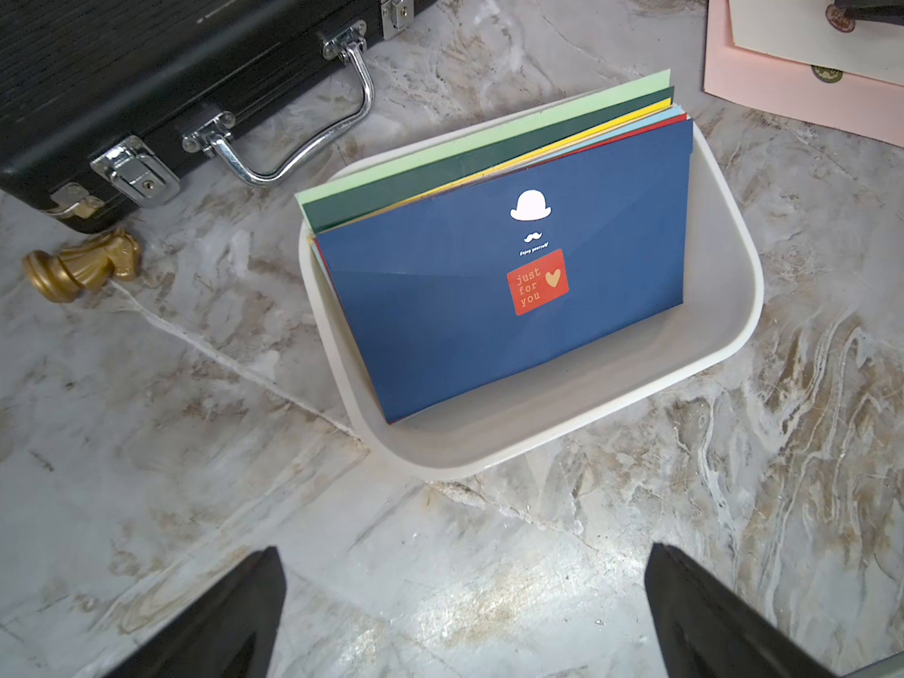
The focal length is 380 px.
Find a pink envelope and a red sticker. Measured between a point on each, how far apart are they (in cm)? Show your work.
Pink envelope: at (811, 106), depth: about 32.5 cm
Red sticker: at (538, 281), depth: about 22.5 cm
Difference across the image: about 29.8 cm
Depth difference = 32.5 - 22.5 = 10.0 cm
Distance = sqrt(difference across the image^2 + depth difference^2) = sqrt(29.8^2 + 10.0^2) = 31.4 cm
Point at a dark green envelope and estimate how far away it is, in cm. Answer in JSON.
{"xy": [458, 167], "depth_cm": 20.3}
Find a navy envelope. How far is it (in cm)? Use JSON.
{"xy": [458, 329], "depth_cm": 21.8}
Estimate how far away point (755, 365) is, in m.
0.284
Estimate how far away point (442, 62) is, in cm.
28.9
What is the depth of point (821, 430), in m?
0.282
